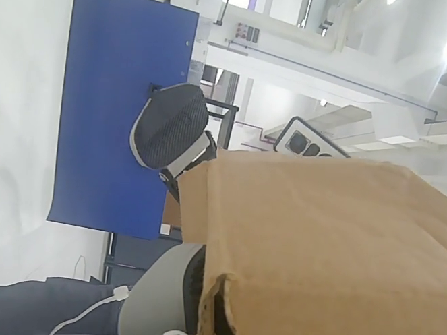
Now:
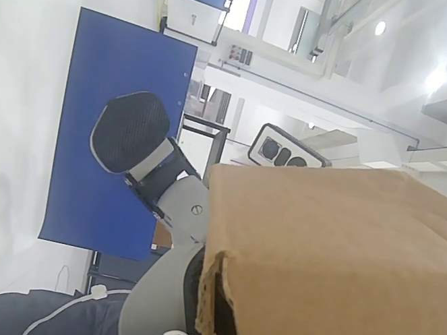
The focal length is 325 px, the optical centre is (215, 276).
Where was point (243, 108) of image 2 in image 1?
[252, 89]
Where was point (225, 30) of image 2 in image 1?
[230, 8]
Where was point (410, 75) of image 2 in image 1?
[426, 44]
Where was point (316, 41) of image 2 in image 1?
[325, 13]
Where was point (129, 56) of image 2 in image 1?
[128, 28]
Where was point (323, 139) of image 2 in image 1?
[336, 116]
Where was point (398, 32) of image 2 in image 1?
out of view
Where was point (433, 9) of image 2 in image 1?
out of view
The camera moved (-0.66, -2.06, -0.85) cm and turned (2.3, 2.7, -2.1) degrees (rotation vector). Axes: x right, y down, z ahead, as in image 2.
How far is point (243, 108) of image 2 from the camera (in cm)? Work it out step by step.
Same point in image 1: (252, 89)
Lens distortion: small
With the camera's turn undone = (252, 89) rotated by (-2.3, -2.7, 2.1) degrees = (242, 108)
Shift in x = 242 - 243 = -1 px, too small to triangulate
Depth by eye ≈ 630.2 cm
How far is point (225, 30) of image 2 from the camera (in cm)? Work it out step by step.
Same point in image 1: (230, 8)
Lens distortion: too large to triangulate
Depth by eye ≈ 494.7 cm
